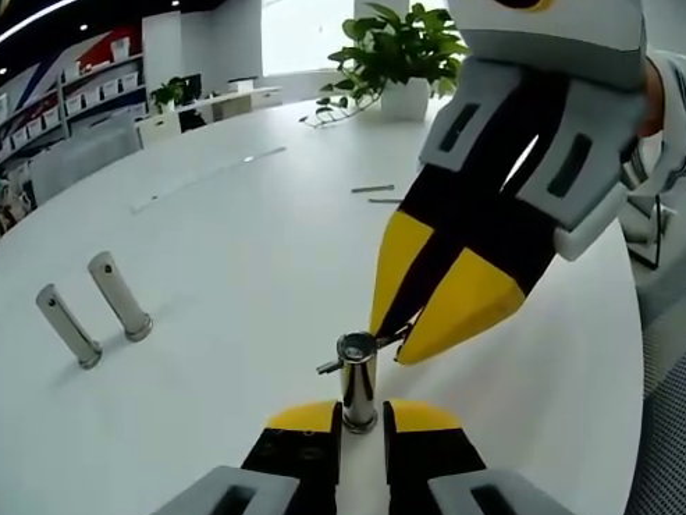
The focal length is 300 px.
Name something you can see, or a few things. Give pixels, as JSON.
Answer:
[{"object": "thin wire cotter pin", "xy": [391, 340]}]

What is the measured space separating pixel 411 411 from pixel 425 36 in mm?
818

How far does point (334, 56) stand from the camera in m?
0.67

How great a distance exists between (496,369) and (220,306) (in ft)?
0.61

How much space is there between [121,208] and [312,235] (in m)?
0.35

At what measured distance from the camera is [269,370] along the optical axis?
6.05 inches

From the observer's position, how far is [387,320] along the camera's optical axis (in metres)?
0.10

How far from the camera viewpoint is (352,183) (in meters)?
0.36

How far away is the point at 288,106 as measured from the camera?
1.08 m

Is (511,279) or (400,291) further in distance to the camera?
(400,291)

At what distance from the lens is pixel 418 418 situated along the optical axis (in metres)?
0.09

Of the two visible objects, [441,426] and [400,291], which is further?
[400,291]

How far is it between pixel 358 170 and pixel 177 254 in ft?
0.86

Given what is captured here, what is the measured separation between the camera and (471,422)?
12.1cm

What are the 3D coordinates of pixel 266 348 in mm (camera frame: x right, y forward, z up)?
(-46, 166, -54)

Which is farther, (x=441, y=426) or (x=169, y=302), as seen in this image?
(x=169, y=302)

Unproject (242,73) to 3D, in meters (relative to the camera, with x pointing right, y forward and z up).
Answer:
(-1.611, 3.815, 2.929)

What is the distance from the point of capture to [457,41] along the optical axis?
0.57 metres
